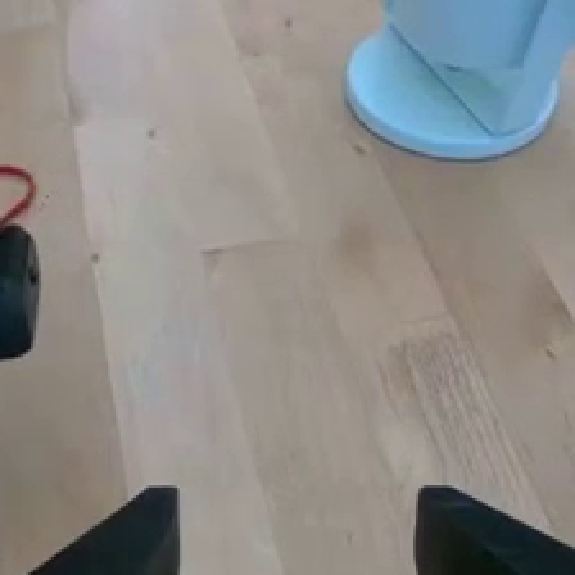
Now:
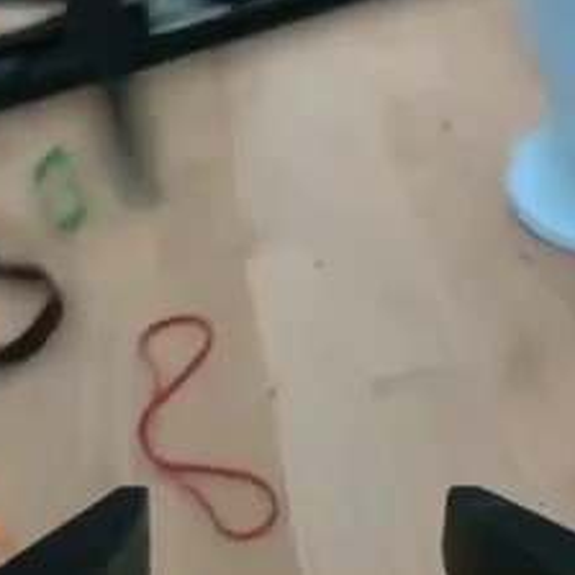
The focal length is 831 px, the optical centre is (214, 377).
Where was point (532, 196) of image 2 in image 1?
[369, 91]
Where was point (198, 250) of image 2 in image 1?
[22, 112]
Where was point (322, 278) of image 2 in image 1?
[155, 151]
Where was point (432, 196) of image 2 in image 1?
[271, 85]
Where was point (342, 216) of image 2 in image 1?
[179, 95]
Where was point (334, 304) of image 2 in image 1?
[167, 176]
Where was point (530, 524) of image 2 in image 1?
on the gripper
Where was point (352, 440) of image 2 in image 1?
[180, 306]
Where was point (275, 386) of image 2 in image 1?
[100, 250]
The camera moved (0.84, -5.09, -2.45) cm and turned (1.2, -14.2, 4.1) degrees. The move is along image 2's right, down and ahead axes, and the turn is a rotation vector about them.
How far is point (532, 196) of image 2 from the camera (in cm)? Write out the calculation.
Same point in image 1: (369, 91)
Lens distortion: small
With the camera's turn undone = (369, 91) rotated by (-1.2, 14.2, -4.1) degrees = (572, 70)
Parallax in y = 70 - 196 = -126 px
Pixels from centre = 70 - 377 = -307 px
Depth = (focal length × move down - pixels from centre × move ahead) / parallax = (831 × (-5.09) - (-307) × (-2.45)) / (-126) = (-4229.79 - 752.15) / (-126) = -4981.94 / (-126) = 39.5 cm
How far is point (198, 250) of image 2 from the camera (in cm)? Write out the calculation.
Same point in image 1: (22, 112)
Lens distortion: small
With the camera's turn undone = (22, 112) rotated by (-1.2, 14.2, -4.1) degrees = (215, 145)
Parallax in y = 145 - 250 = -105 px
Pixels from centre = 145 - 377 = -232 px
Depth = (focal length × move down - pixels from centre × move ahead) / parallax = (831 × (-5.09) - (-232) × (-2.45)) / (-105) = (-4229.79 - 568.4) / (-105) = -4798.19 / (-105) = 45.7 cm
